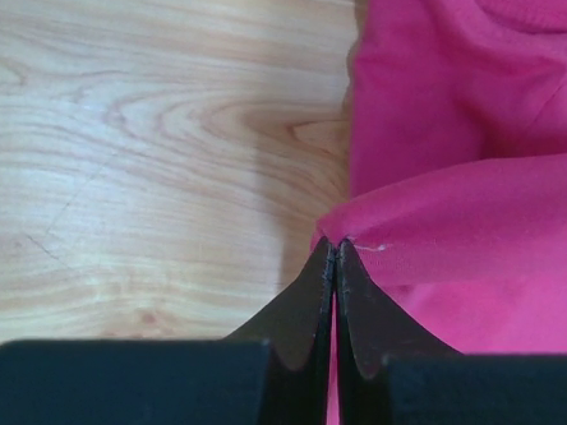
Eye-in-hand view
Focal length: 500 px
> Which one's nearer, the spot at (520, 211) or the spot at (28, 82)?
spot at (520, 211)
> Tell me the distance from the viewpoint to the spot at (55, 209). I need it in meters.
0.218
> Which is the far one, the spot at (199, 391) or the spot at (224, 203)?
spot at (224, 203)
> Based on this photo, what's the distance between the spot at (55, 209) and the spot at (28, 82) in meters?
0.052
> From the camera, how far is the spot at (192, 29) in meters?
0.202
